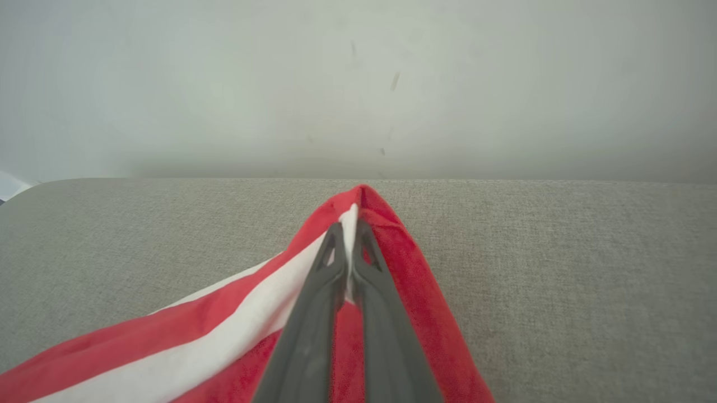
- the spot at pixel <189, 235> or the spot at pixel <96, 42> nearer to camera
(A) the spot at pixel <189, 235>
(B) the spot at pixel <96, 42>
- A
- Identify the one closer to the camera: the spot at pixel <419, 204> or the spot at pixel <560, 85>.
(A) the spot at pixel <419, 204>
(B) the spot at pixel <560, 85>
- A
- Please estimate how far the spot at pixel <345, 94> lies from the spot at pixel <419, 204>.
(A) 18.5 cm
(B) 10.8 cm
(C) 6.3 cm
- A
- The spot at pixel <345, 94> is how far from the camera?
(A) 29.4 cm
(B) 58.2 cm
- A
- How far back from the lens is the spot at pixel <369, 41>?
(A) 13.4 cm
(B) 24.5 cm
- B
